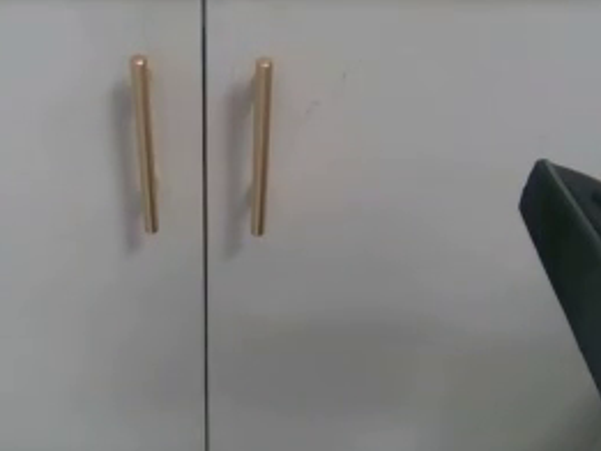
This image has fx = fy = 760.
- How far is the surface at (x=123, y=132) away from the surface at (x=328, y=327) in centimeters? Roughly is fine. Say it as you would aloud.
- twenty-six centimetres
- Range to the surface at (x=123, y=132) in centimeters? Roughly is fine. Say it as you would aloud.
- fifty-one centimetres
- Which is closest to the camera between the surface at (x=323, y=272) and the surface at (x=95, y=157)?
- the surface at (x=95, y=157)
- Determine whether the surface at (x=88, y=8) or the surface at (x=470, y=212) is closer to the camera.
- the surface at (x=88, y=8)
- how far between the surface at (x=404, y=258) and the surface at (x=323, y=272)
Answer in centimeters. Roughly is fine. Say it as you would aloud.
- seven centimetres
- Range to the surface at (x=328, y=327) in centimeters? Roughly is fine. Say it as you would aloud.
- sixty-seven centimetres
- distance camera the surface at (x=404, y=258)
Answer in centimeters. Roughly is fine. Say it as you would aloud.
- sixty-two centimetres
- Give me the direct distance from the surface at (x=470, y=212) to the surface at (x=88, y=8). Answer in centimeters. Roughly is fine. Say it as you would aloud.
- thirty-two centimetres
